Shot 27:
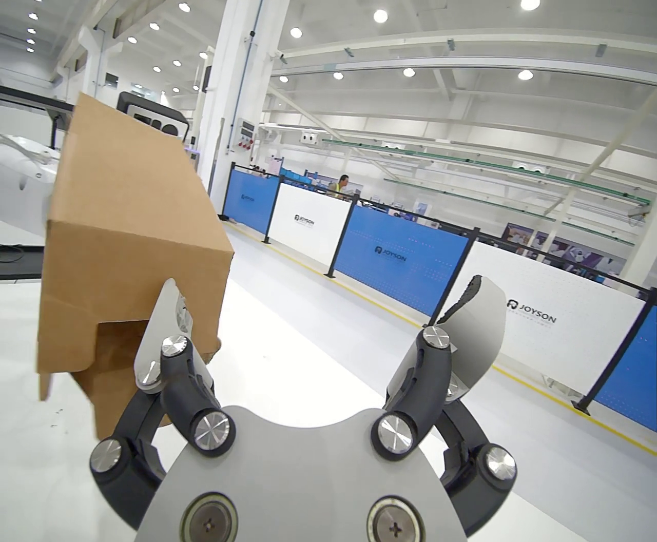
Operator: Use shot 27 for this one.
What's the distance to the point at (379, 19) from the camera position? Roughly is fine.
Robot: 3.7 meters
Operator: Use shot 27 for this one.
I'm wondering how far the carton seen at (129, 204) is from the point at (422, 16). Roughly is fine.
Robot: 5.4 meters
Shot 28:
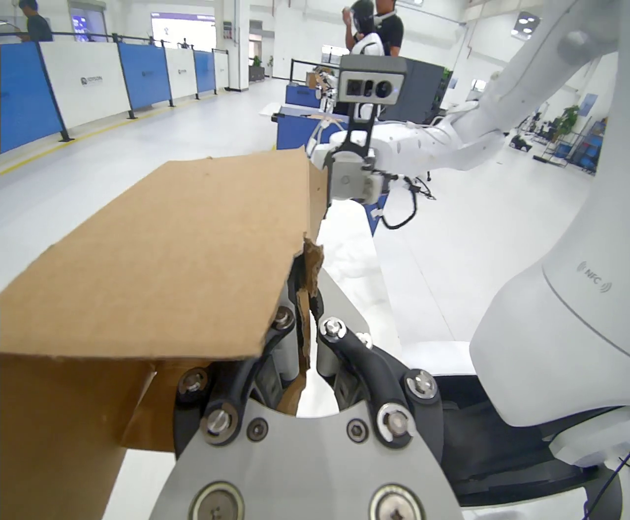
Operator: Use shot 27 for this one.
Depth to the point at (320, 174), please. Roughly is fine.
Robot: 5.8 meters
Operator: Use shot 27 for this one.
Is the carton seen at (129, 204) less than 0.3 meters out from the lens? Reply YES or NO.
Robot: YES
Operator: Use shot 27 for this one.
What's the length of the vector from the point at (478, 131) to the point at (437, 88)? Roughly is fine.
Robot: 1.2 meters
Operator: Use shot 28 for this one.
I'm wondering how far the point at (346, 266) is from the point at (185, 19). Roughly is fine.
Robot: 7.4 meters
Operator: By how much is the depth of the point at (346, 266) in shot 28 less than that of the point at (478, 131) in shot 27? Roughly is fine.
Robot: 4.1 meters
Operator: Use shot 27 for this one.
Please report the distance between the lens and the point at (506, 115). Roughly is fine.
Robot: 4.2 meters
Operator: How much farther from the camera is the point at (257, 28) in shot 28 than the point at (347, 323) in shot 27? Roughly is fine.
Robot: 3.5 meters
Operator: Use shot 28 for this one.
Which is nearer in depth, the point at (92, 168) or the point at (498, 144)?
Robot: the point at (498, 144)
